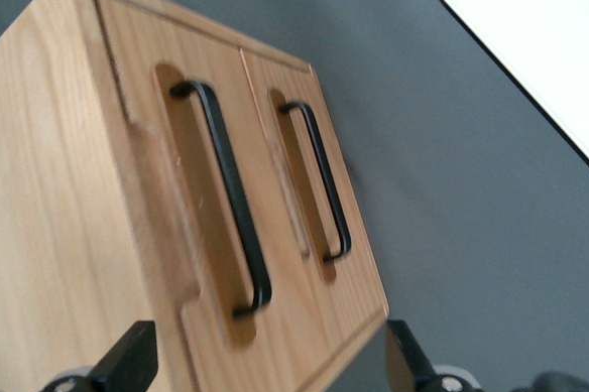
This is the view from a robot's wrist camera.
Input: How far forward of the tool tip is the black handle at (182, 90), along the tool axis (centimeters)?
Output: 12.7 centimeters.
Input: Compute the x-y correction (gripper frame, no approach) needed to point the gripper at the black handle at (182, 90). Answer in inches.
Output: Left by 2.6 inches and up by 4.3 inches.
